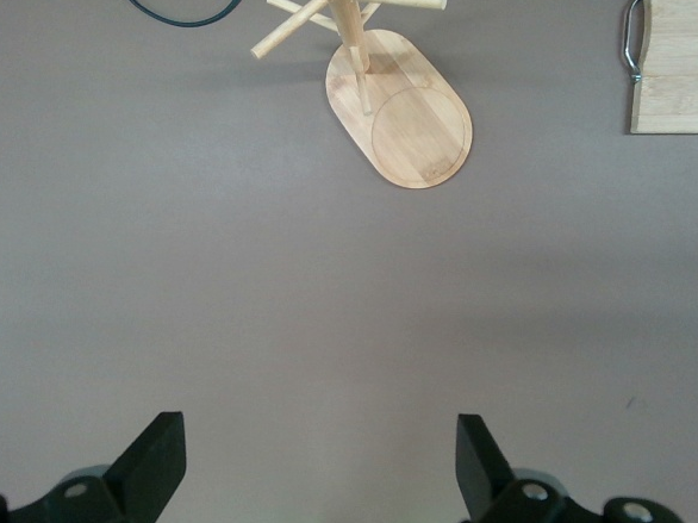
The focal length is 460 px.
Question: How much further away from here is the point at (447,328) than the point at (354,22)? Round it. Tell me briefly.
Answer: 21 centimeters.

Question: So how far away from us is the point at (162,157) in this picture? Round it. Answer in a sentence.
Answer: It's 64 centimeters away.

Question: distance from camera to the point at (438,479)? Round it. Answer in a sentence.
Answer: I'd say 67 centimeters.

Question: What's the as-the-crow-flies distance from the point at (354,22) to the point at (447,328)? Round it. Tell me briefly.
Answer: About 40 centimeters apart.

